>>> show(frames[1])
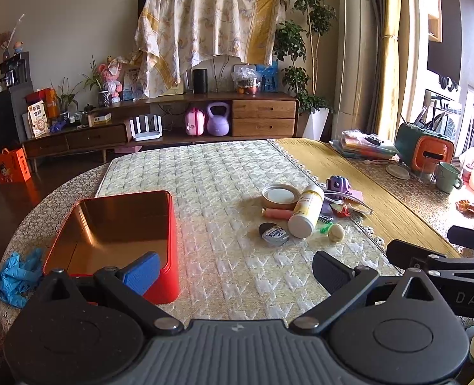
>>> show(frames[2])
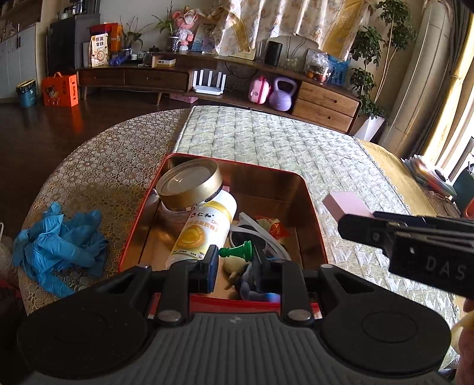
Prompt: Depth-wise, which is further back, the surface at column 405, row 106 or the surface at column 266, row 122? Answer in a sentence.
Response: As for the surface at column 405, row 106 and the surface at column 266, row 122, the farther away is the surface at column 405, row 106.

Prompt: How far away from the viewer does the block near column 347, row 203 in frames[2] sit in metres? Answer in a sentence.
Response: Looking through the camera, the block near column 347, row 203 in frames[2] is about 0.15 metres away.

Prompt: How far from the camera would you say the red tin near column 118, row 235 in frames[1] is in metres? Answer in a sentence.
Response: The depth of the red tin near column 118, row 235 in frames[1] is 0.38 metres.

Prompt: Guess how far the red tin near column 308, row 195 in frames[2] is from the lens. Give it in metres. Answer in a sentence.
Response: From the lens, the red tin near column 308, row 195 in frames[2] is about 0.26 metres away.

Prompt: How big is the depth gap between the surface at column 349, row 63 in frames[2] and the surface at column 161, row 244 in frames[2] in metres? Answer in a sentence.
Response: With the surface at column 161, row 244 in frames[2] set to zero depth, the surface at column 349, row 63 in frames[2] sits at 1.21 metres.

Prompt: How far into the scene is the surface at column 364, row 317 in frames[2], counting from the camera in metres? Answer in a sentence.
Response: The estimated depth of the surface at column 364, row 317 in frames[2] from the camera is 0.05 metres.

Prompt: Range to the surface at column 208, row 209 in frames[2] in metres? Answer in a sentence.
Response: Relative to the camera, the surface at column 208, row 209 in frames[2] sits at a depth of 0.23 metres.

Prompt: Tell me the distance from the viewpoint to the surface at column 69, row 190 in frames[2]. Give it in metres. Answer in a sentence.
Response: In camera coordinates, the surface at column 69, row 190 in frames[2] has a depth of 0.27 metres.

